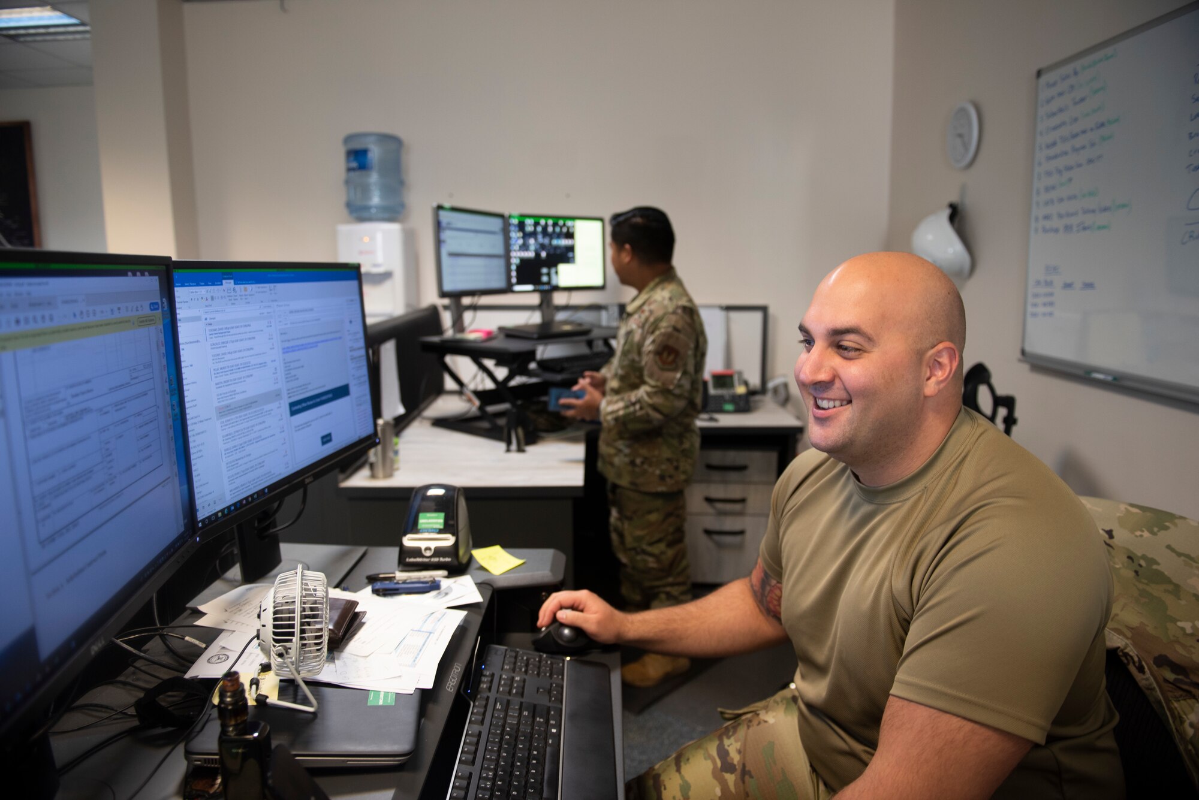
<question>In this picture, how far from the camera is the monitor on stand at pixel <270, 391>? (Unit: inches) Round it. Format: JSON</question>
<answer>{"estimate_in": 56}</answer>
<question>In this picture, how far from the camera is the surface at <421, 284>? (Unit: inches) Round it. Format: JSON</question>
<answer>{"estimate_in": 150}</answer>
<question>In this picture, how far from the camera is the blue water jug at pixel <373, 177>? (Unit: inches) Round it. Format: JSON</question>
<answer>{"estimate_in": 141}</answer>
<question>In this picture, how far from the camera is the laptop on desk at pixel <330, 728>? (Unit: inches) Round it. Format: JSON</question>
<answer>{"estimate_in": 44}</answer>
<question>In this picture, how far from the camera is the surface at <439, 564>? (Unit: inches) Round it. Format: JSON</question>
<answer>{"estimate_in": 61}</answer>
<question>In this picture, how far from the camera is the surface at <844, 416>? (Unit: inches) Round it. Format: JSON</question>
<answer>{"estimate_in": 52}</answer>
